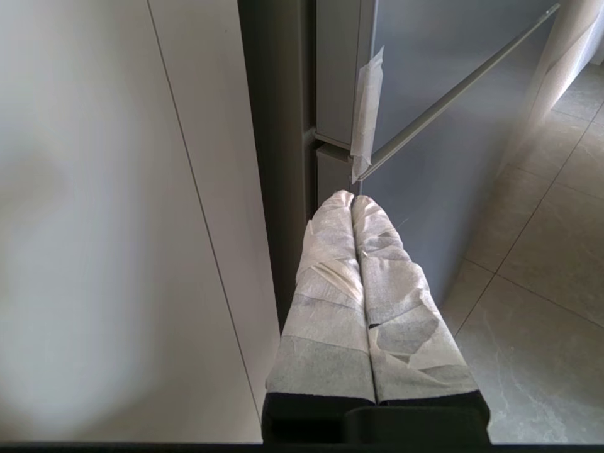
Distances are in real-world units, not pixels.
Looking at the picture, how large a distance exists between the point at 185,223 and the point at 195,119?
0.084 metres

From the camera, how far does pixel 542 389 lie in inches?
39.69

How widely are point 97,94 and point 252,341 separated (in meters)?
0.358

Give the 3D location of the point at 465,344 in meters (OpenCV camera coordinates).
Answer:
(0.437, 0.319, 1.101)

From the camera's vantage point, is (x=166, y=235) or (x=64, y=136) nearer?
(x=64, y=136)

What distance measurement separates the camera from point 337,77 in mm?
315

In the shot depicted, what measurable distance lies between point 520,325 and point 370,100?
41.94 inches

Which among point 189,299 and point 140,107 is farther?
point 189,299

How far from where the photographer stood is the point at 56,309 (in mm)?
273

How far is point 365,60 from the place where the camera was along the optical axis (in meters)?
0.291

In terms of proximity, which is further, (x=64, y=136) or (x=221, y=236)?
(x=221, y=236)

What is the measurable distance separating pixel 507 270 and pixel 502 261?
3.6cm

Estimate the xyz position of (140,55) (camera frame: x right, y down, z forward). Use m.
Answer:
(-0.095, -0.100, 0.244)

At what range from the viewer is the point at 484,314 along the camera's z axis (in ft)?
3.819

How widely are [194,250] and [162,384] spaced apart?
14.3 cm

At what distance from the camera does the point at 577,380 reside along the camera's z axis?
3.344ft

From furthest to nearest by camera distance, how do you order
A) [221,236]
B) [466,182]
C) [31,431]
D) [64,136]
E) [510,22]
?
[466,182] > [510,22] > [221,236] > [31,431] > [64,136]

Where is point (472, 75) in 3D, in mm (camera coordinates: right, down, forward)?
(203, -181, 494)

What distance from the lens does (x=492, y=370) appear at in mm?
1047

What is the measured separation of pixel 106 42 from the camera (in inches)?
8.88

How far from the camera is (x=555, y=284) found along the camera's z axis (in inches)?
48.39

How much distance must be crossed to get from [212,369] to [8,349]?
0.238 m

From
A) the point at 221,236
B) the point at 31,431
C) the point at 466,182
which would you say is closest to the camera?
the point at 31,431
